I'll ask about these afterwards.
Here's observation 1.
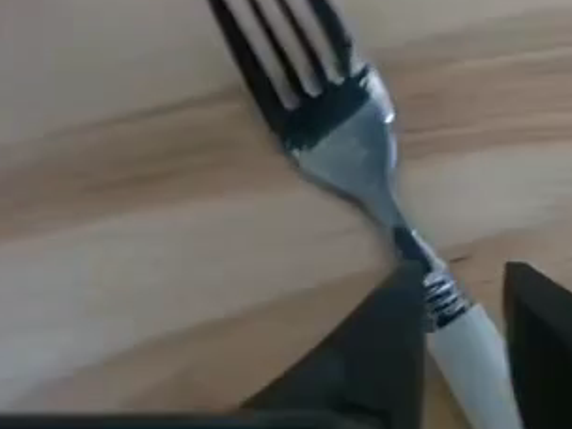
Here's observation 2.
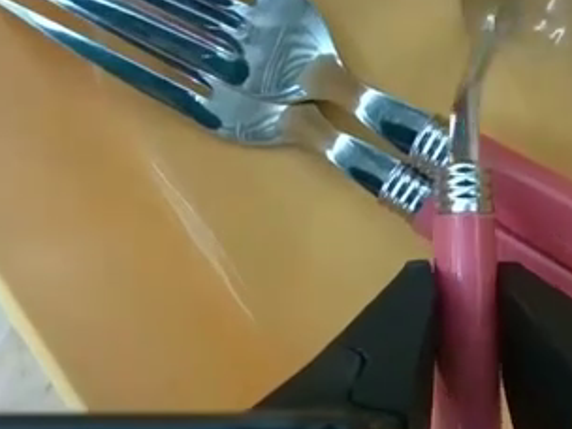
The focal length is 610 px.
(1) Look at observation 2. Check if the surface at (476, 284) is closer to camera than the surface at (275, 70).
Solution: Yes
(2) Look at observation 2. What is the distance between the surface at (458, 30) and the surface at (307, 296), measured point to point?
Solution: Estimated: 3 in.
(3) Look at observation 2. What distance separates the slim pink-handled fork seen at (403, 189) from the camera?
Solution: Around 5 in.
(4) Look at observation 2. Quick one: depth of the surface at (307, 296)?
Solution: Roughly 6 in from the viewpoint.
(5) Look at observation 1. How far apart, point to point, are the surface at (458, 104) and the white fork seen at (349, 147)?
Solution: Approximately 1 in.
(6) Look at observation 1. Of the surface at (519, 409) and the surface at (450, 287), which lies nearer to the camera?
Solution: Looks like the surface at (519, 409).
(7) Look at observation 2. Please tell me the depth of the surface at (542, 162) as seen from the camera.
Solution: I'd estimate 5 in.
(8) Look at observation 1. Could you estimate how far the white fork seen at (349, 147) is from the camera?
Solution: 5 in or so.
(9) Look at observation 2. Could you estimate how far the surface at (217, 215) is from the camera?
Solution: I'd say 6 in.
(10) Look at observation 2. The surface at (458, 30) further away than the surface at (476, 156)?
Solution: Yes
